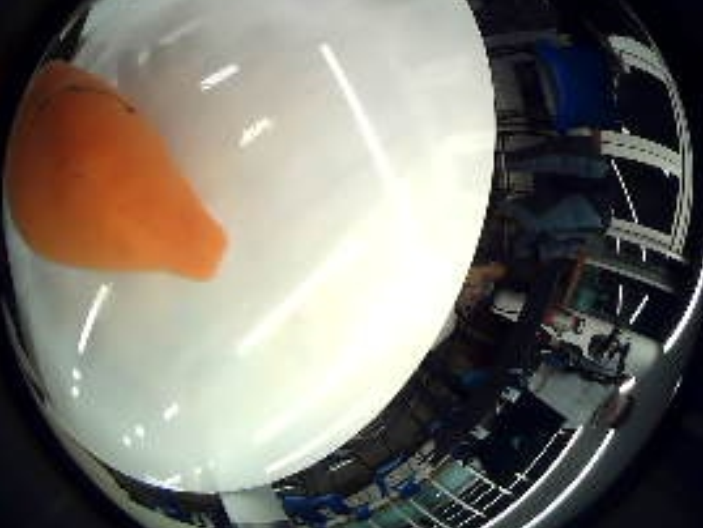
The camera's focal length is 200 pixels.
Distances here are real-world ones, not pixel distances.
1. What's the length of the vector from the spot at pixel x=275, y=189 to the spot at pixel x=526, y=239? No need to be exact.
The actual distance between the spot at pixel x=275, y=189 and the spot at pixel x=526, y=239 is close to 147 cm.
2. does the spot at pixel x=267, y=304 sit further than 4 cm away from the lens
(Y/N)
Y
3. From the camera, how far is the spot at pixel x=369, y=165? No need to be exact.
The depth of the spot at pixel x=369, y=165 is 9 cm.
